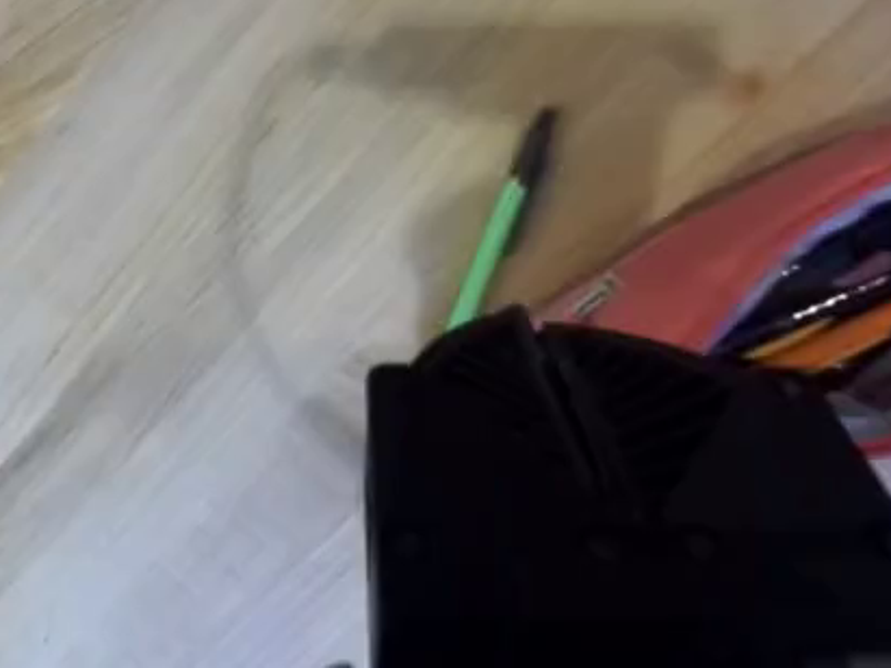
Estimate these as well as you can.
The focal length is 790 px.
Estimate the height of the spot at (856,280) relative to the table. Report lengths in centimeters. 3.8
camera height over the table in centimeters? 35.9
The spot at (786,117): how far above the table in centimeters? 0.0
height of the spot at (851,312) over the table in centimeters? 3.2
